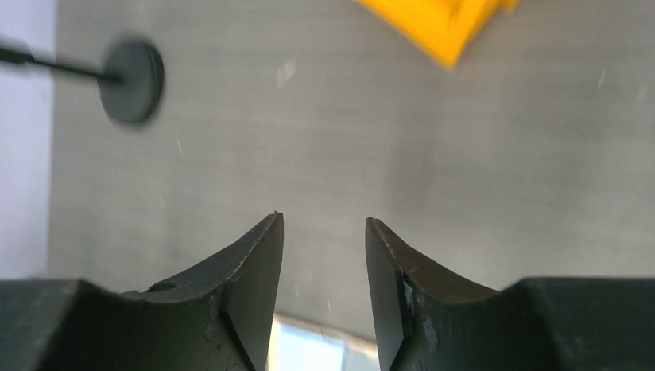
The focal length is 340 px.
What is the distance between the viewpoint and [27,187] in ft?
1.81

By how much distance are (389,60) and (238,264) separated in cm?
22.8

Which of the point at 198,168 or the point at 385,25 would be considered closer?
the point at 385,25

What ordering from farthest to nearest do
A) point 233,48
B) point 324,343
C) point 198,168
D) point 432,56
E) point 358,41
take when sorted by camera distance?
1. point 198,168
2. point 233,48
3. point 324,343
4. point 358,41
5. point 432,56

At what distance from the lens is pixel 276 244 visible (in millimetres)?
135

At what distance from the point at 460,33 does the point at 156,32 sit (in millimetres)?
350

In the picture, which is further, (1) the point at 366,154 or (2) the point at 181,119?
(2) the point at 181,119

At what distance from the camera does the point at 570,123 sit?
0.713ft

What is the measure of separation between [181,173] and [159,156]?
4.2 cm

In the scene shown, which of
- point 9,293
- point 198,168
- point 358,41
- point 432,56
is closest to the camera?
point 9,293

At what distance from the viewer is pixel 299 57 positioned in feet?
1.01

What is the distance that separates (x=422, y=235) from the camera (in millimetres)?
264

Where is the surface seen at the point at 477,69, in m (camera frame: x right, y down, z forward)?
(0.106, -0.082, 0.241)

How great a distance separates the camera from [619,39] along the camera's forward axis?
0.20 m

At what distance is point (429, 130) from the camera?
10.17 inches

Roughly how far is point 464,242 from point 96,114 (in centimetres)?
48.5

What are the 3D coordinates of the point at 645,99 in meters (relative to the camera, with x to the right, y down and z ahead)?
(0.187, -0.051, 0.200)

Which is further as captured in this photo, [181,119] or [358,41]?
[181,119]

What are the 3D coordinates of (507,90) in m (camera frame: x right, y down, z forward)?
(0.123, -0.065, 0.233)

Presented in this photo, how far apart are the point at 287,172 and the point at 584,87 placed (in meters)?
0.23

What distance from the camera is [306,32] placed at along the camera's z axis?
304 millimetres

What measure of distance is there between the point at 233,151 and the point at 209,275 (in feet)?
0.92

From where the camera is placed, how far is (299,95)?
1.018ft
